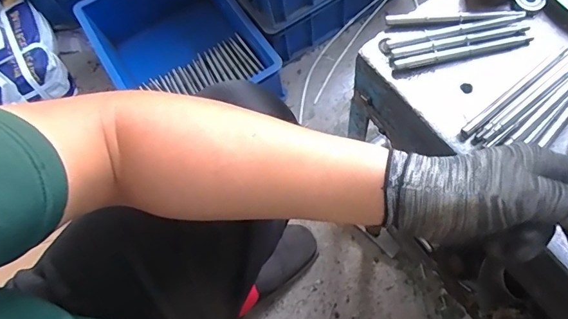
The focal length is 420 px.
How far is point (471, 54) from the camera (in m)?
0.475
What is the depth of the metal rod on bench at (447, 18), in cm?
48.8
